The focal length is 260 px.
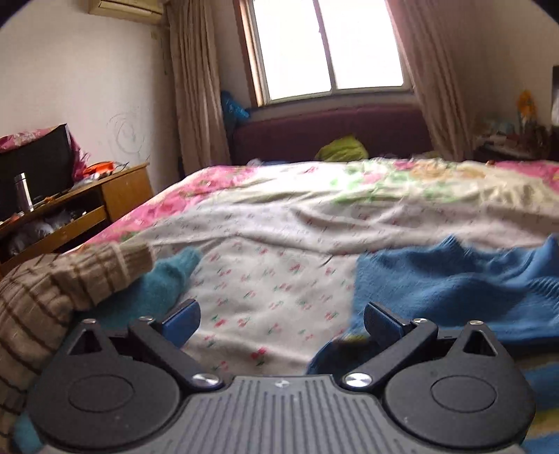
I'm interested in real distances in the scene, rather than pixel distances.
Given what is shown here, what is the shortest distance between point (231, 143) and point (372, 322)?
226.3cm

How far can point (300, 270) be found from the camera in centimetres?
32.4

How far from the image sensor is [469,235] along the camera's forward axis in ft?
1.057

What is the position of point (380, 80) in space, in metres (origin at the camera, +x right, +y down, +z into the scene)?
(0.848, -1.386, 1.799)

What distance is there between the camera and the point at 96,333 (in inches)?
2.83

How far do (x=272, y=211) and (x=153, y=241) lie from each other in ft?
0.775

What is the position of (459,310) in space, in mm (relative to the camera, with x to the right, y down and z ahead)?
(153, 59, 180)

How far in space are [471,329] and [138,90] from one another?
2384 mm

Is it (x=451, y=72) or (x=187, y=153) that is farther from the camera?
(x=187, y=153)

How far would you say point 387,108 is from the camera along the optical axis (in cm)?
166.6

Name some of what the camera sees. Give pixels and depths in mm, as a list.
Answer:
- brown striped knit [70,279]: 162 mm
- wooden desk [70,209]: 934 mm
- teal garment [164,286]: 251 mm
- sweater [454,290]: 191 mm

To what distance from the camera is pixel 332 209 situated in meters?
0.493

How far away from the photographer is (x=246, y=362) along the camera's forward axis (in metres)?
0.195

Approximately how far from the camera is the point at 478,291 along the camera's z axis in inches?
7.17

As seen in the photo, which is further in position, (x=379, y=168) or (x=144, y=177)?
(x=144, y=177)

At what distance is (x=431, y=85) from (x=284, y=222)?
1.800 m

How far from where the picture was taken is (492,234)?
310 millimetres

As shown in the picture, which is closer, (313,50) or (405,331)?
(405,331)
